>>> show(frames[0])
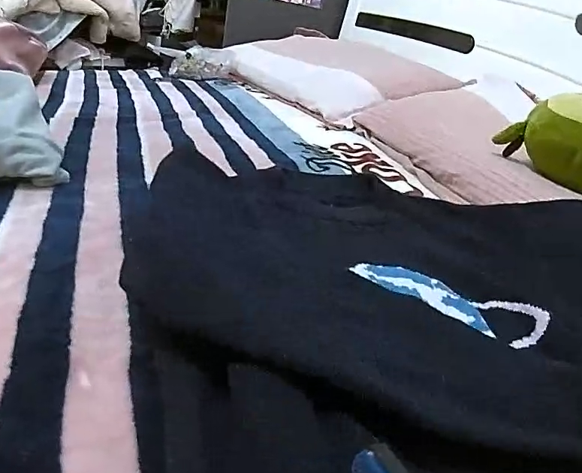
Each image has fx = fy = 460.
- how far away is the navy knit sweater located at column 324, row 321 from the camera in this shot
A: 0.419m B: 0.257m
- B
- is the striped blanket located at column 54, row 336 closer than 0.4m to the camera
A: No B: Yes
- B
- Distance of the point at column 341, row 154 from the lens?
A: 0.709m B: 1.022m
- A
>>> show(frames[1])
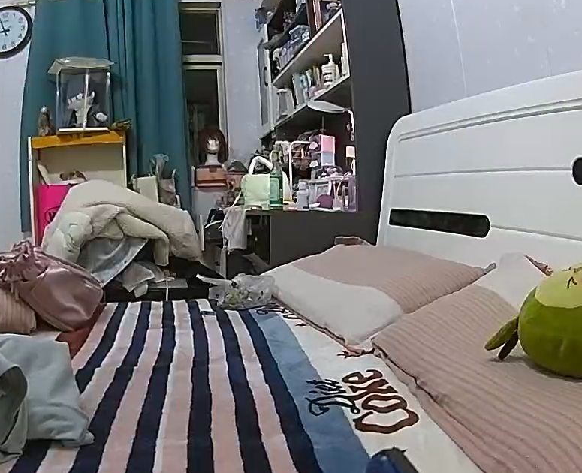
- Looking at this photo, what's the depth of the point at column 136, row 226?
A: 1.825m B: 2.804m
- A
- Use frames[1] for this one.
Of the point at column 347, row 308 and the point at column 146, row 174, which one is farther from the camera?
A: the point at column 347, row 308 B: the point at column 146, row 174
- B
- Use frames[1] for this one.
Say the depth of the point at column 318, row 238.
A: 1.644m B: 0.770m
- A
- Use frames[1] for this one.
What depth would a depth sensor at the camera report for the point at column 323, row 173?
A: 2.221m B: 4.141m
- A
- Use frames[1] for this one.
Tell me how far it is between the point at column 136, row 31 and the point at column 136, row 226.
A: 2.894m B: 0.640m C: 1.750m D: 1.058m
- C
